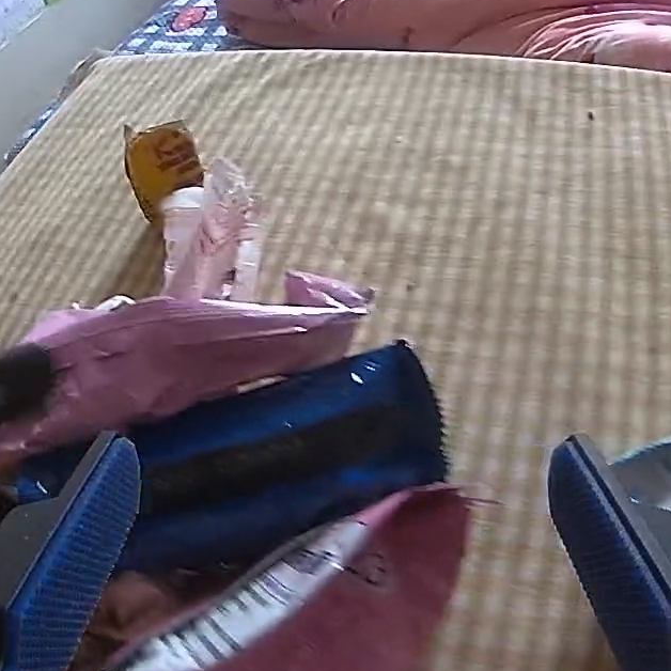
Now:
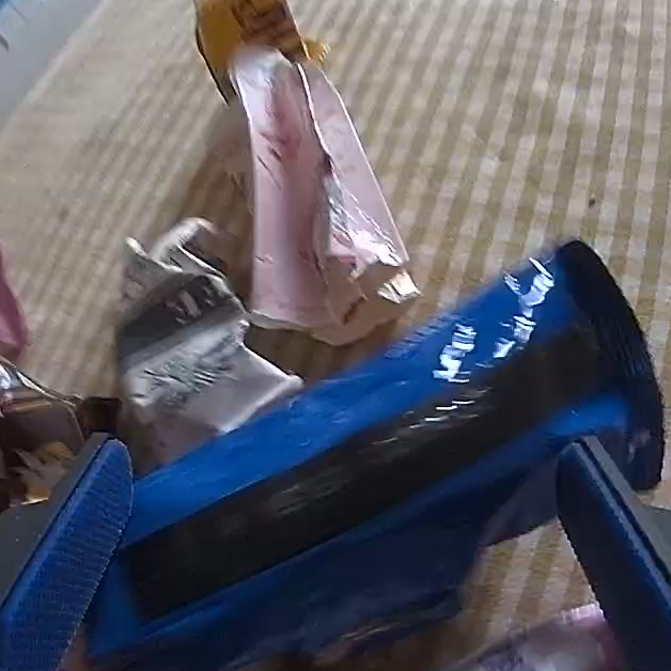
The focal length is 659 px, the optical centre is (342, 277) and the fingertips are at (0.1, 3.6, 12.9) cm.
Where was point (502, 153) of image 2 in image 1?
[347, 255]
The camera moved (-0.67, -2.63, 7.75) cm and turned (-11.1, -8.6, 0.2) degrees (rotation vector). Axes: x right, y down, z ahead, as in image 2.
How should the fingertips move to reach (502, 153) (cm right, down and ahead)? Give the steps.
In image 1: (347, 255)
Lens distortion: too large to triangulate
Depth by eye ≈ 21.1 cm
Right of the camera ≈ 5.3 cm
Down from the camera ≈ -4.1 cm
Offset = (right, down, depth) − fingertips = (5.3, -4.1, 21.1) − (0.1, 3.6, 12.9) = (5.2, -7.7, 8.2) cm
Would closing now pinch that exact spot? no
